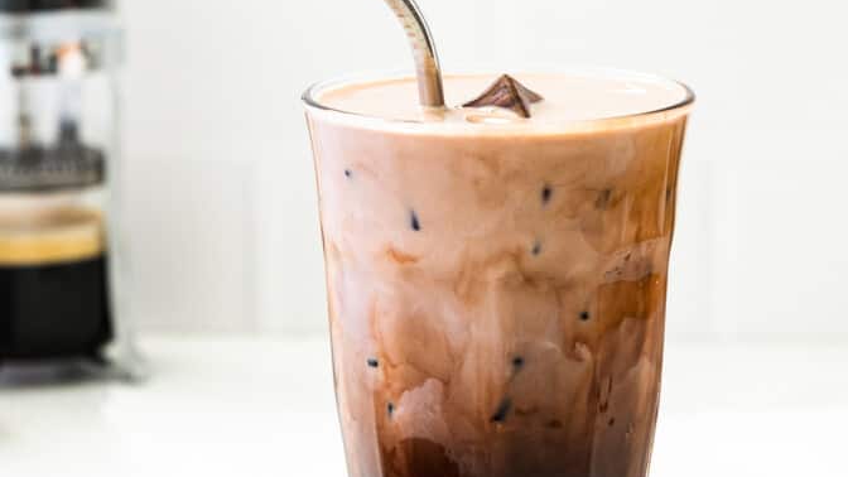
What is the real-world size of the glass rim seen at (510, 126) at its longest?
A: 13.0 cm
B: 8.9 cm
B: 8.9 cm
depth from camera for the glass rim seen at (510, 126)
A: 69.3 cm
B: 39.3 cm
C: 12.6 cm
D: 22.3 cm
A: 69.3 cm
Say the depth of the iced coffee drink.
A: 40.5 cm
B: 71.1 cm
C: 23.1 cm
B: 71.1 cm
